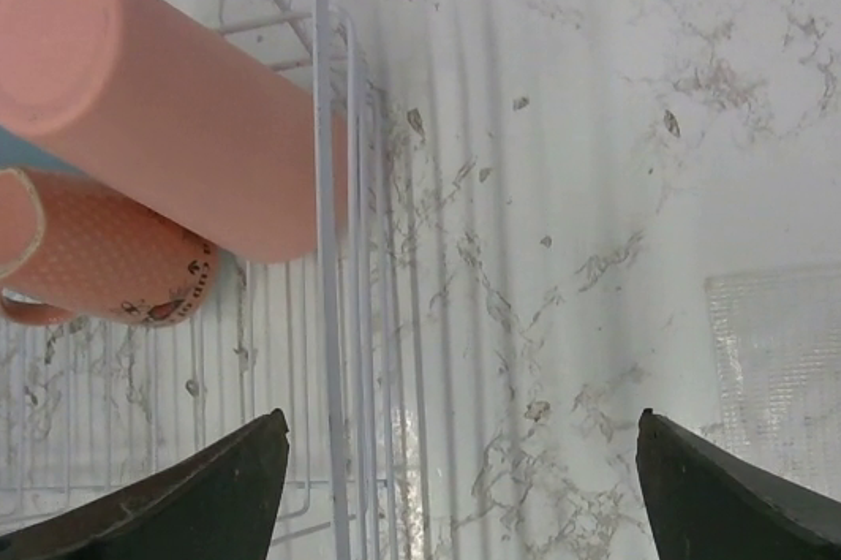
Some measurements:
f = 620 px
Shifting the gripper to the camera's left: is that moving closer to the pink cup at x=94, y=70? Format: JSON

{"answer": "yes"}

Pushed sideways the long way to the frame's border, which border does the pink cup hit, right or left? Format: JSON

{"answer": "right"}

